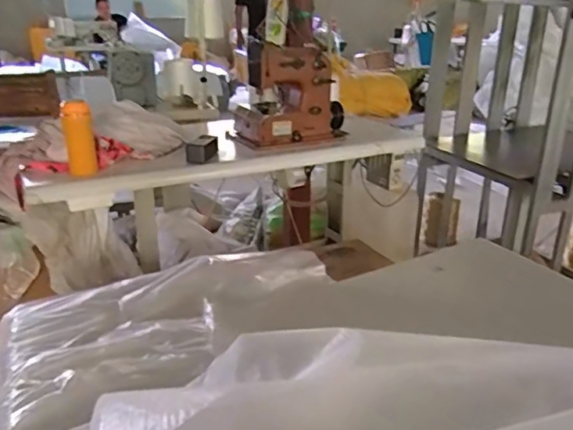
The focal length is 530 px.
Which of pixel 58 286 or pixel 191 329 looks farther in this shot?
pixel 58 286

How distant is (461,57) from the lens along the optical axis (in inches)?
75.31

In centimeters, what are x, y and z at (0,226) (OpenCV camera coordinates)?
(-87.0, 3.5, 161.2)

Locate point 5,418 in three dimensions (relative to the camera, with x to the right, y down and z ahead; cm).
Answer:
(-46.9, 33.9, 88.3)

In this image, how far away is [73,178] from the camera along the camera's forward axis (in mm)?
1192

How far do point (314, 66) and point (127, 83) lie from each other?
2.433 feet

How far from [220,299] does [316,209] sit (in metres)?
1.00

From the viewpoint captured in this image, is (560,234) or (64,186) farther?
(560,234)

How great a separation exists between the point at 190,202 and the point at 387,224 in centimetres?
76.4

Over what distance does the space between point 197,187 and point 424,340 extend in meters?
2.13

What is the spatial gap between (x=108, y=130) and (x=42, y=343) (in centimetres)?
61.2

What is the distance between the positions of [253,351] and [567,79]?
1283 mm

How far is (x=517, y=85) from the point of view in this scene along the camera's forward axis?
198.9 centimetres

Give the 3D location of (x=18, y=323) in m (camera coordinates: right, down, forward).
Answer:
(-0.574, 0.232, 1.134)

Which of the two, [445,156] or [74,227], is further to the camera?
[445,156]

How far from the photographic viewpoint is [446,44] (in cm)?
190.9

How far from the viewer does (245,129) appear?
1.48m

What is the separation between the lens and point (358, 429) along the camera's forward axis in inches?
18.60

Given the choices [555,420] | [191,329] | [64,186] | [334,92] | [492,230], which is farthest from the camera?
[492,230]

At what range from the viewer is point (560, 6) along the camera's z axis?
1.89 metres

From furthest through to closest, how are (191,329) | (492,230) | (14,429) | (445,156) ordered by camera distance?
(492,230) > (445,156) > (191,329) > (14,429)

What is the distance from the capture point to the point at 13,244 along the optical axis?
1662mm

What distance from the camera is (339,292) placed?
3.862 feet
